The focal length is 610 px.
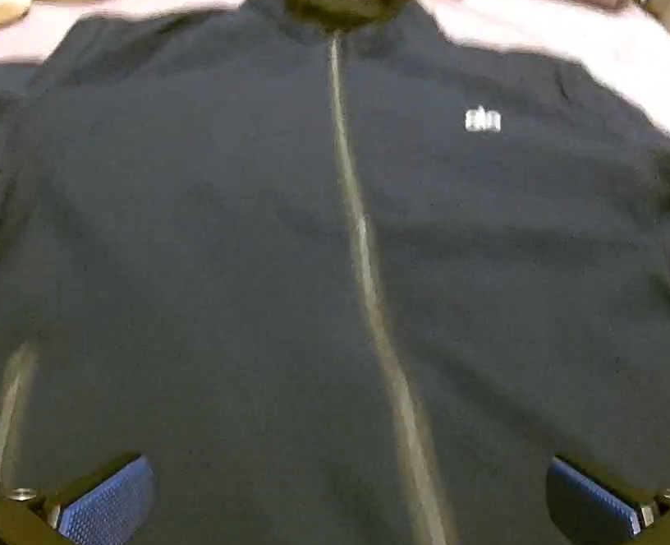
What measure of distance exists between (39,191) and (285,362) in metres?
0.18

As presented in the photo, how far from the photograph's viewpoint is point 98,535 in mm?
99

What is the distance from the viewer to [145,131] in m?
0.40

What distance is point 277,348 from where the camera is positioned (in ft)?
0.93

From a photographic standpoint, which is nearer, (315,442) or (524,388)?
(315,442)

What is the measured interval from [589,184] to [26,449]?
1.270 ft

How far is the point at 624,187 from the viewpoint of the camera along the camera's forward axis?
0.41 metres

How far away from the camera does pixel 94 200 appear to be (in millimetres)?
332

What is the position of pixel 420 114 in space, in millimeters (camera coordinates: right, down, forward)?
(67, -125, 471)

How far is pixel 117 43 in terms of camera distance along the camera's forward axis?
461mm

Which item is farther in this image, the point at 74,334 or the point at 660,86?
the point at 660,86

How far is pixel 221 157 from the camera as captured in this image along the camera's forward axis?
389mm

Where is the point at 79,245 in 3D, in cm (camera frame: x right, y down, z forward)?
(-13.5, -1.6, 30.6)

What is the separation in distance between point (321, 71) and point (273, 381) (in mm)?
323

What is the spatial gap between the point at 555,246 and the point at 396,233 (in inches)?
3.92

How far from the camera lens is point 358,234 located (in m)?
0.36

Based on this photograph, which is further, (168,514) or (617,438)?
(617,438)
